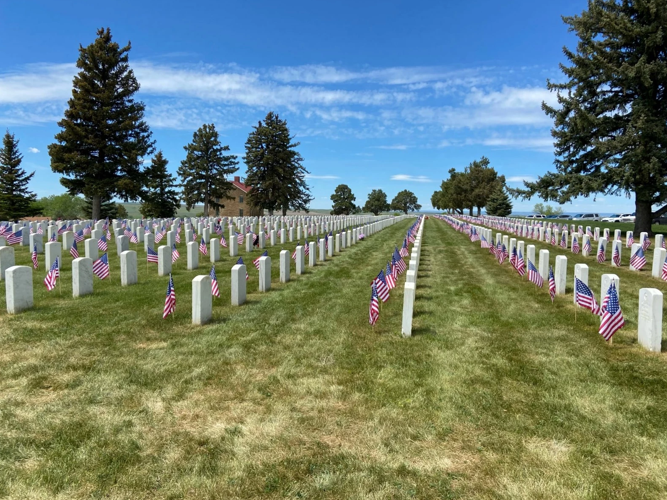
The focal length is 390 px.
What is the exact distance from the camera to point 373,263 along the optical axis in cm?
1351

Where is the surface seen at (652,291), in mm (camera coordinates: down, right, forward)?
(560, 4270, 5297)

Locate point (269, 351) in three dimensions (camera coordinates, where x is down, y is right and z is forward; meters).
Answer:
(1.36, -0.86, 5.28)

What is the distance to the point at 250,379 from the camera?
4461 millimetres

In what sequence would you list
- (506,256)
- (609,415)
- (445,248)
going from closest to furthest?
(609,415) < (506,256) < (445,248)

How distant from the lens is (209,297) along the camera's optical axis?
6.57m

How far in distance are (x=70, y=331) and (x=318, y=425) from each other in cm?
446

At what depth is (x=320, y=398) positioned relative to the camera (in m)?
4.04

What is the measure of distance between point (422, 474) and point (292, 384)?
1810 mm

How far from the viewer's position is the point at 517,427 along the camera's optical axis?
3.51m

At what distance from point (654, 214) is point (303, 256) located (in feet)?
74.4

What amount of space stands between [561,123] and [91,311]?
2753 centimetres

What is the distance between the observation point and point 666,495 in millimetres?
2688

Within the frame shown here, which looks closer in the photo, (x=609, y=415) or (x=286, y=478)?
(x=286, y=478)

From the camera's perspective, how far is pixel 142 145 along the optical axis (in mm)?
34048

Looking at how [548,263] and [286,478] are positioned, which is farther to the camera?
[548,263]

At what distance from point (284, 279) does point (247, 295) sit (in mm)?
1603

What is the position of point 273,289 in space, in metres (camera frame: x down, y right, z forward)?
(0.92, -1.37, 9.08)

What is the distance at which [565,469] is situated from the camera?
9.70 ft

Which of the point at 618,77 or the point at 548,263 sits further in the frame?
the point at 618,77

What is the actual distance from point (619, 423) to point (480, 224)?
37345 millimetres

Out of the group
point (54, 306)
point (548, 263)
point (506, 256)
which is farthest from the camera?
point (506, 256)

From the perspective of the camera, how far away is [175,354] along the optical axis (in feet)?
16.8
